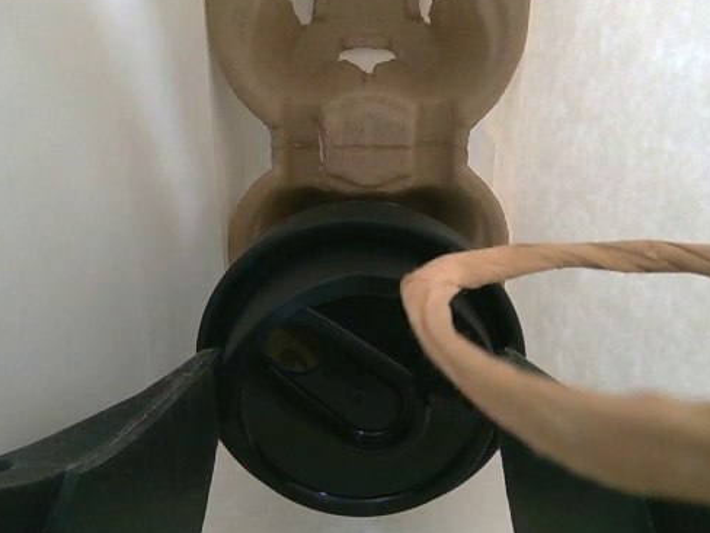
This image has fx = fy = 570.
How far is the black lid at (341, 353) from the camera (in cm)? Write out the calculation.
Physical size ≈ 8.2 cm
Edge pixels: (320, 208), (365, 515)
Apparent size = √((365 - 320)² + (515 - 208)²) = 310 px
Depth = focal length · physical size / apparent size = 570 · 8.2 / 310 = 15.1 cm
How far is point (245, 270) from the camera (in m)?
0.14
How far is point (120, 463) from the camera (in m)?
0.08
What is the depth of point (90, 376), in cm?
22.2
